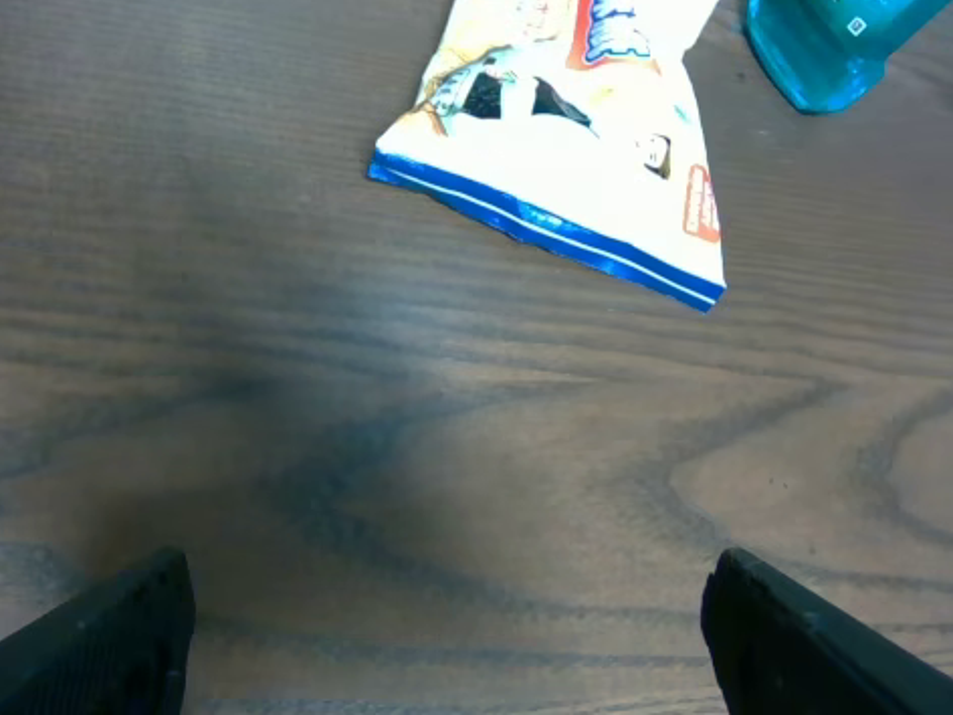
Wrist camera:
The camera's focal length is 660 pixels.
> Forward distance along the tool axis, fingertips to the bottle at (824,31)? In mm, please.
Roughly 268 mm
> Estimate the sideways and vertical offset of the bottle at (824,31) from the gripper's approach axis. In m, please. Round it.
0.18 m to the right; 0.07 m up
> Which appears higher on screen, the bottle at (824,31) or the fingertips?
The bottle at (824,31)
